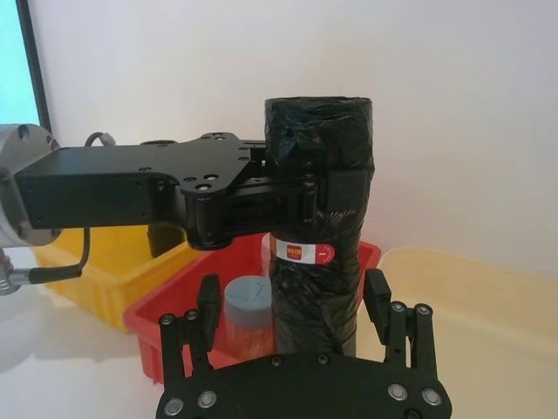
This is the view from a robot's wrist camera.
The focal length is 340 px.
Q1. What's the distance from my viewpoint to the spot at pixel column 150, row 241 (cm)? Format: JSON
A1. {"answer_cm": 48.3}

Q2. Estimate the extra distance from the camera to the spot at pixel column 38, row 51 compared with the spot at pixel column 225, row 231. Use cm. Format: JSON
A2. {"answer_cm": 68.5}

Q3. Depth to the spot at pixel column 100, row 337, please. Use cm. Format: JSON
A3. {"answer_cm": 35.7}

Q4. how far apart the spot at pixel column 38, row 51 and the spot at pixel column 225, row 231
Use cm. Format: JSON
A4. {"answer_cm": 96.3}

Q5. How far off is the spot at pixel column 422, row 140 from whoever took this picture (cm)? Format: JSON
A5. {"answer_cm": 41.3}

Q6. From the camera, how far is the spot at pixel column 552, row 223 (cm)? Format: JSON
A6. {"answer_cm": 37.6}

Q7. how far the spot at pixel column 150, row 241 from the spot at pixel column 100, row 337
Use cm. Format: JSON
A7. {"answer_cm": 15.4}

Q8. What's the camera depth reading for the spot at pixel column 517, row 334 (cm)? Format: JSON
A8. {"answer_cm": 38.5}

